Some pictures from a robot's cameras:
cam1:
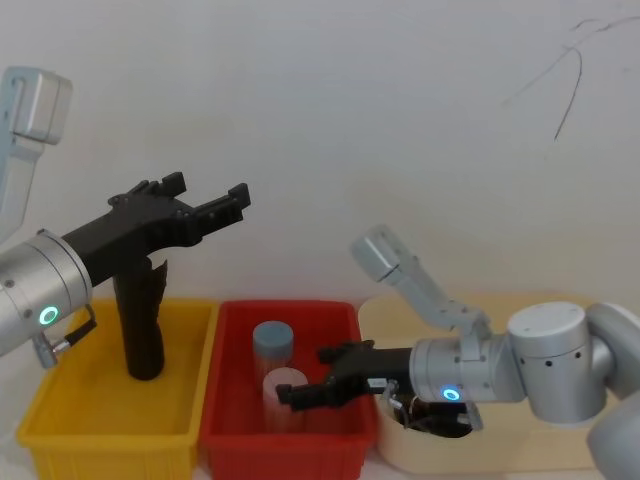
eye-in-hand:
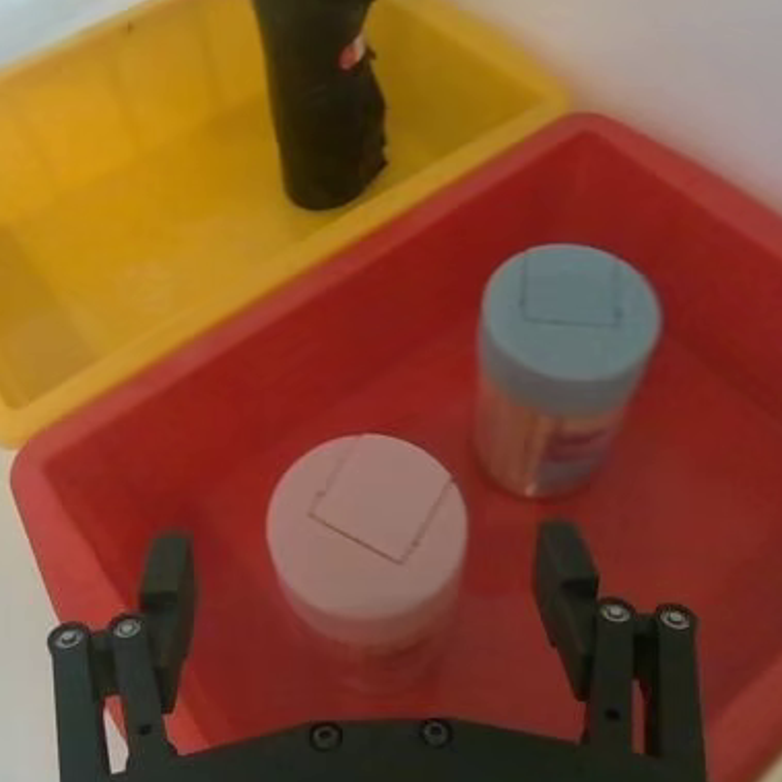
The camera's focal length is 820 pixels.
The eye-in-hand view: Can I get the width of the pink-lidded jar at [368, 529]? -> 4.6cm
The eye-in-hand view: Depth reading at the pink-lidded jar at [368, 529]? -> 20.0cm
